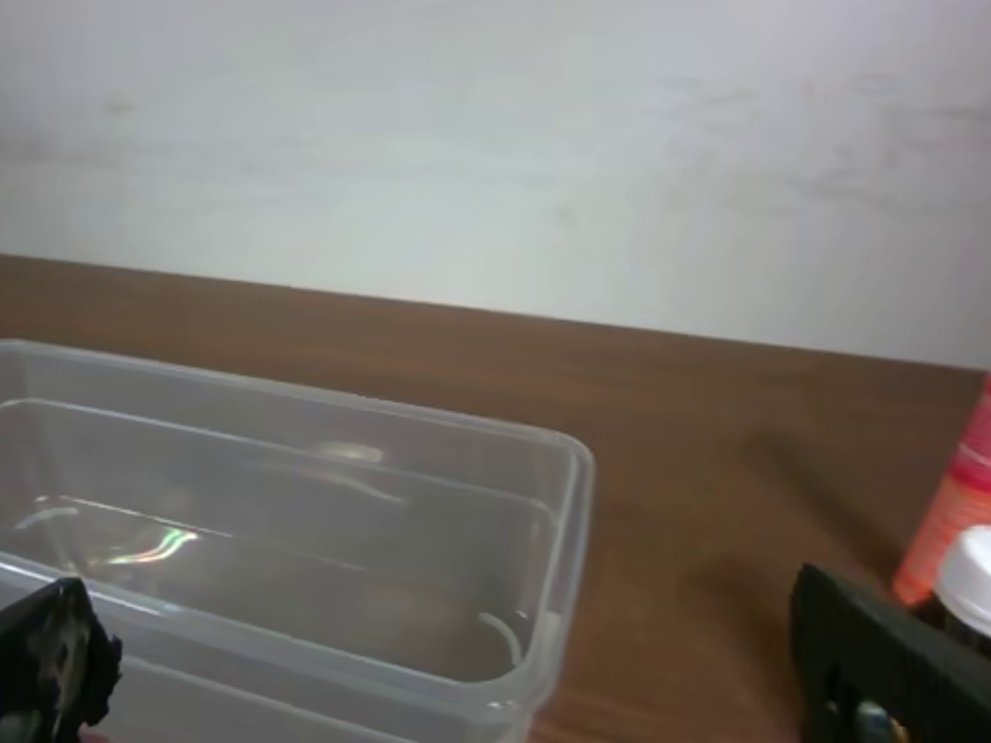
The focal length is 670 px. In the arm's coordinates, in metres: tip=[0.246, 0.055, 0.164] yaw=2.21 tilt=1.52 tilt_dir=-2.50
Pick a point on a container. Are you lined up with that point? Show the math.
Container: at (321, 539)
Where the gripper would land if it went straight down: below the picture
Error right in the picture ~ -0.050 m
Error up in the picture ~ 0.196 m
Picture right, in the arm's axes = (cos(yaw), sin(yaw)) = (cos(2.21), sin(2.21)) = (-0.597, 0.803)
Picture up, in the arm's axes = (-sin(yaw), cos(yaw)) = (-0.803, -0.597)
Move = error right * picture right + error up * picture up = -0.050 * (-0.597, 0.803) + 0.196 * (-0.803, -0.597) = (-0.128, -0.157) m
Goal = tip + move = (0.246, 0.055) + (-0.128, -0.157) = (0.118, -0.102) m
Length of the move = sqrt((-0.128)**2 + (-0.157)**2) = 0.203 m
Lined up (within 0.02 m)? 0.203 >= 0.02, so no
